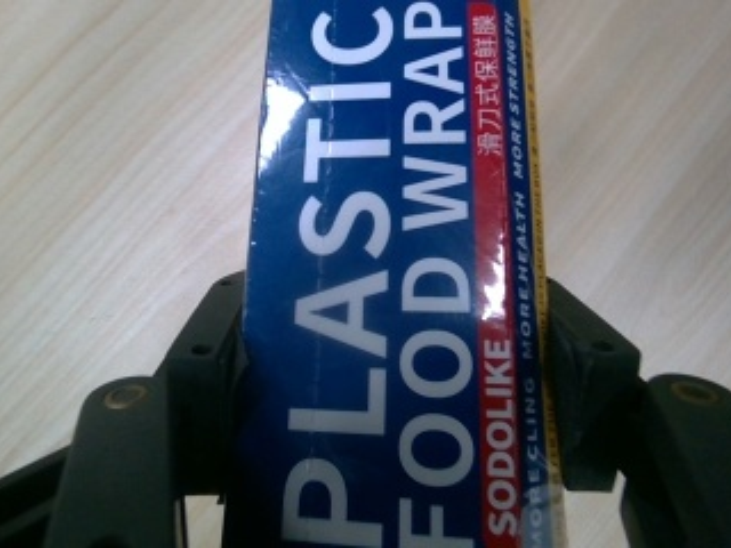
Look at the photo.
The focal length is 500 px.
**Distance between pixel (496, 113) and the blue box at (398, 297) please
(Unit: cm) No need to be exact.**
They're about 4 cm apart.

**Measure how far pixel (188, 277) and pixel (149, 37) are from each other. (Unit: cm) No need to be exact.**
approx 11 cm

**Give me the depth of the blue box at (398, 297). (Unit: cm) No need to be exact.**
That's 8 cm.

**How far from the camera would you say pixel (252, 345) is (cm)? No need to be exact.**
I'd say 8 cm.

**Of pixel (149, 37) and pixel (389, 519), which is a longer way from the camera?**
Pixel (149, 37) lies farther out.

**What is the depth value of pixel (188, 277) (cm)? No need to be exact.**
Approximately 22 cm.

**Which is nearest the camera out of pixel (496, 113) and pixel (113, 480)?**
Pixel (113, 480) is nearer.

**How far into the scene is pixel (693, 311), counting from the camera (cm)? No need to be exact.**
Depth: 27 cm.

